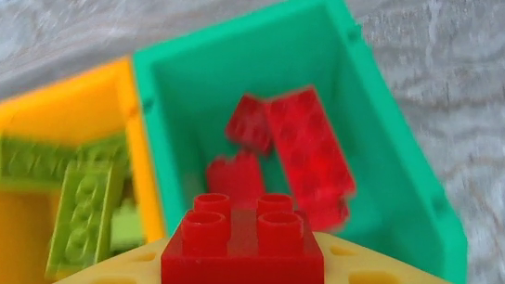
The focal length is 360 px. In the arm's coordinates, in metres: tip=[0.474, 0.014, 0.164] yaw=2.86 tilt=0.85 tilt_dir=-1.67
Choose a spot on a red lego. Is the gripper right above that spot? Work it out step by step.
Red lego: pixel (241, 271)
Where the gripper would land: (242, 256)
Offset right in the picture ≈ 0.007 m
Offset up in the picture ≈ -0.003 m
Picture right, in the arm's axes = (cos(yaw), sin(yaw)) = (cos(2.86), sin(2.86)) = (-0.961, 0.278)
Picture up, in the arm's axes = (-sin(yaw), cos(yaw)) = (-0.278, -0.961)
Move = offset right · picture right + offset up · picture up = 0.007 · (-0.961, 0.278) + (-0.003) · (-0.278, -0.961) = (-0.006, 0.005) m
Goal = tip + move = (0.474, 0.014) + (-0.006, 0.005) = (0.468, 0.019) m
Distance to move = √((-0.006)² + 0.005²) = 0.008 m
Lined up (within 0.02 m)? 0.008 < 0.02, so yes
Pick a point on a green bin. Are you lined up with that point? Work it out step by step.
Green bin: pixel (302, 42)
Where the gripper would land: (242, 256)
Offset right in the picture ≈ 0.021 m
Offset up in the picture ≈ 0.122 m
Picture right, in the arm's axes = (cos(yaw), sin(yaw)) = (cos(2.86), sin(2.86)) = (-0.961, 0.278)
Picture up, in the arm's axes = (-sin(yaw), cos(yaw)) = (-0.278, -0.961)
Move = offset right · picture right + offset up · picture up = 0.021 · (-0.961, 0.278) + 0.122 · (-0.278, -0.961) = (-0.054, -0.111) m
Goal = tip + move = (0.474, 0.014) + (-0.054, -0.111) = (0.420, -0.097) m
Distance to move = √((-0.054)² + (-0.111)²) = 0.123 m
Lined up (within 0.02 m)? 0.123 ≥ 0.02, so no
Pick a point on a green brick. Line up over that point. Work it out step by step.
Green brick: pixel (25, 164)
Where the gripper would land: (242, 256)
Offset right in the picture ≈ -0.158 m
Offset up in the picture ≈ 0.060 m
Picture right, in the arm's axes = (cos(yaw), sin(yaw)) = (cos(2.86), sin(2.86)) = (-0.961, 0.278)
Picture up, in the arm's axes = (-sin(yaw), cos(yaw)) = (-0.278, -0.961)
Move = offset right · picture right + offset up · picture up = -0.158 · (-0.961, 0.278) + 0.060 · (-0.278, -0.961) = (0.135, -0.102) m
Goal = tip + move = (0.474, 0.014) + (0.135, -0.102) = (0.609, -0.088) m
Distance to move = √(0.135² + (-0.102)²) = 0.169 m
Lined up to begin with (within 0.02 m)? 0.169 ≥ 0.02, so no
